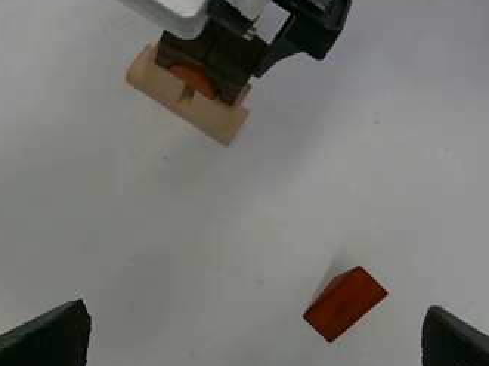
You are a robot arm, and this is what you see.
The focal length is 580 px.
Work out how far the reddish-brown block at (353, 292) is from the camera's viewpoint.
It's roughly 40.9 centimetres from the lens.
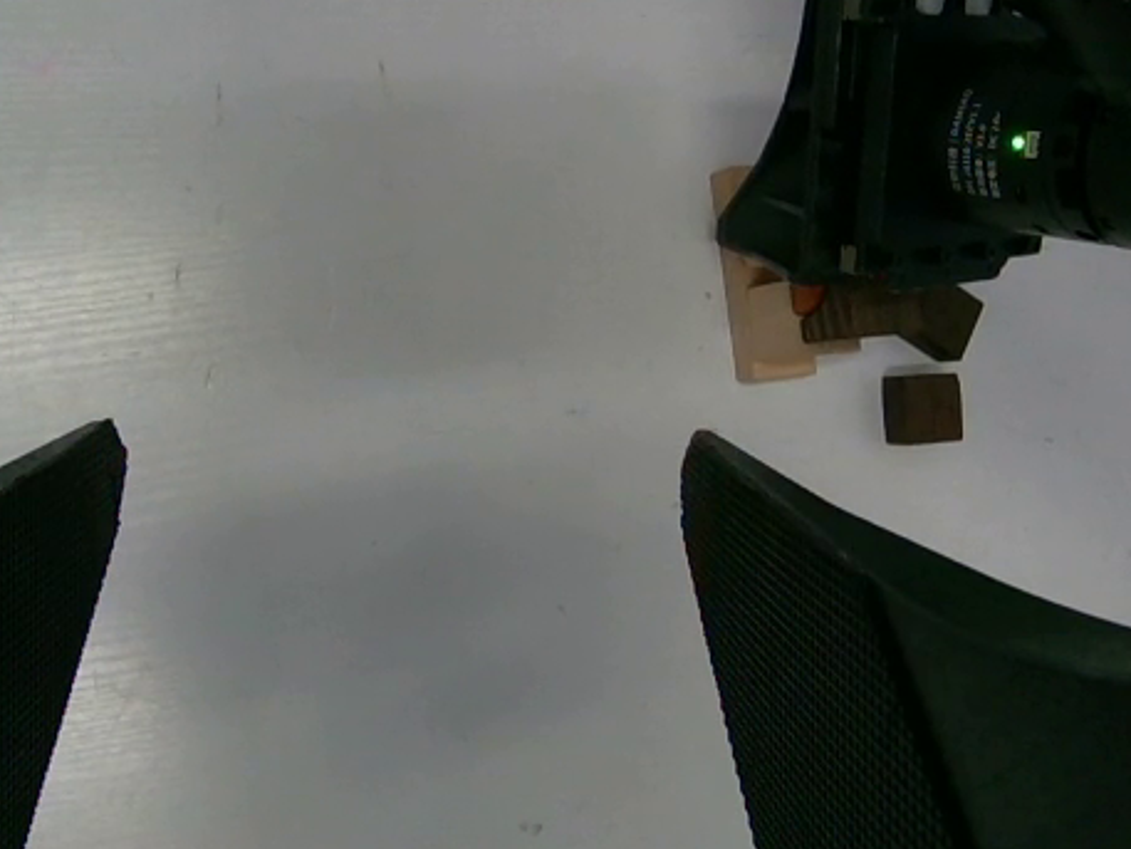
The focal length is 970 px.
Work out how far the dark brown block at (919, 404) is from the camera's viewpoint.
It's roughly 41.4 centimetres from the lens.
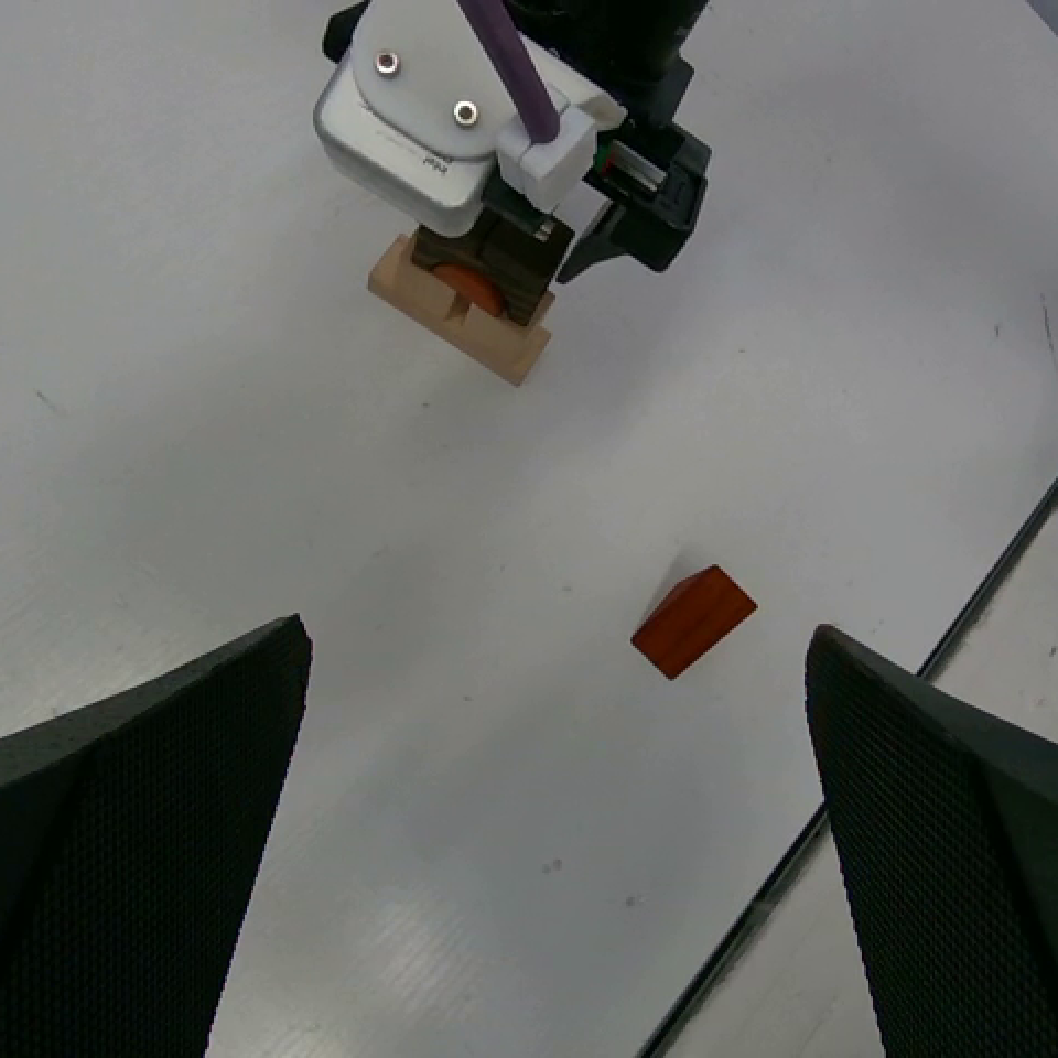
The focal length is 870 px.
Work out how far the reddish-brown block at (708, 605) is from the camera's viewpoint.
It's roughly 40.9 centimetres from the lens.
